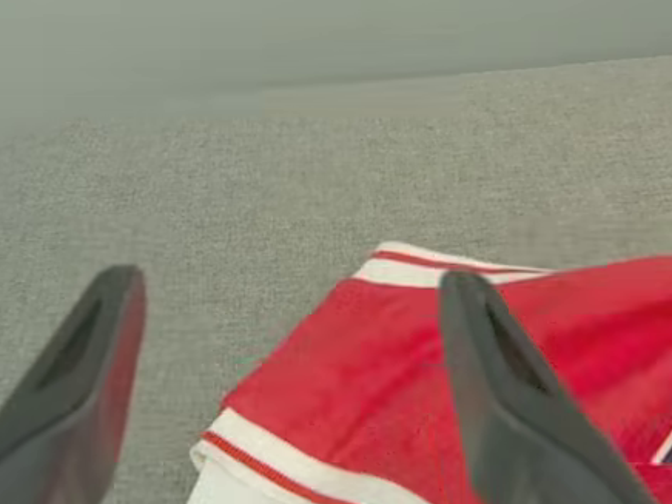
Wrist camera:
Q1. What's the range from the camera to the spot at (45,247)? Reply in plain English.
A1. 12.8 inches from the camera.

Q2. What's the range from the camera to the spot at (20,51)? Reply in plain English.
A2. 25.9 inches from the camera.

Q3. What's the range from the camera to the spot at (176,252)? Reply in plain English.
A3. 12.2 inches from the camera.

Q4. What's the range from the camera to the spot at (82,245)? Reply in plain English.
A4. 12.6 inches from the camera.

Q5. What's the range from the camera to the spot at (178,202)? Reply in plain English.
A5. 13.1 inches from the camera.

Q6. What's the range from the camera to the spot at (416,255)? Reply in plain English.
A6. 11.5 inches from the camera.

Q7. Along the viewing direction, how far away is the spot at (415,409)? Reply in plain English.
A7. It's about 9.6 inches away.

